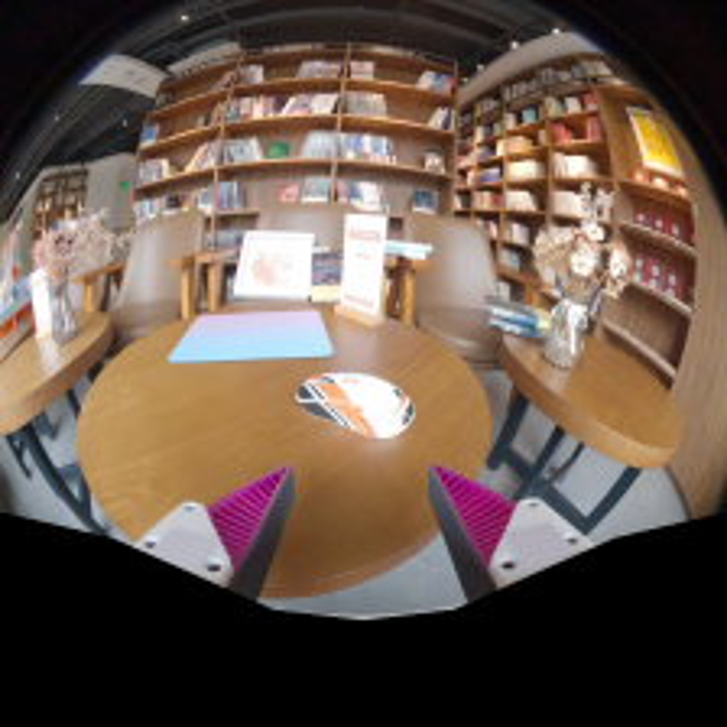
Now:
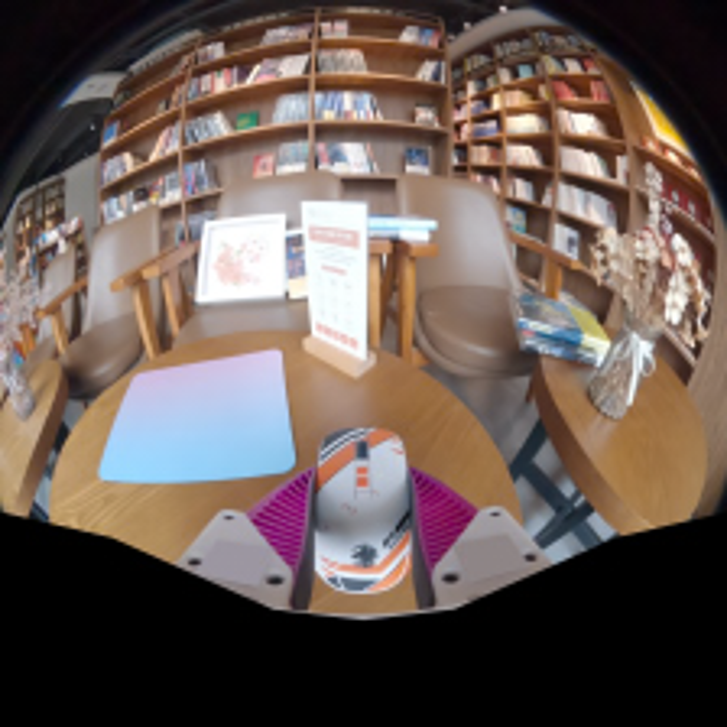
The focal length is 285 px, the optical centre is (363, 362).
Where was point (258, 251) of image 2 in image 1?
[288, 261]
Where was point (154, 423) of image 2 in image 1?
[222, 336]
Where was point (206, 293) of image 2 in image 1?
[242, 288]
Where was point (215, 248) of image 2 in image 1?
[253, 254]
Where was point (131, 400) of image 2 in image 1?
[197, 327]
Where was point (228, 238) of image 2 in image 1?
[264, 247]
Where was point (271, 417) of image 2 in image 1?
[314, 336]
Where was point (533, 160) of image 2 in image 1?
[529, 205]
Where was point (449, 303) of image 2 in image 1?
[440, 314]
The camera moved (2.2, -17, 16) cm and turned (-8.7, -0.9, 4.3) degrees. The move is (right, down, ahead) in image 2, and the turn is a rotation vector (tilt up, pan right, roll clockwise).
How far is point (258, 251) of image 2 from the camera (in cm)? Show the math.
Match in image 1: (288, 261)
Lens distortion: too large to triangulate
Depth by eye ≈ 79.9 cm
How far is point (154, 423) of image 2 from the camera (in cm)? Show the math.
Match in image 1: (222, 336)
Lens distortion: too large to triangulate
Depth by eye ≈ 27.9 cm
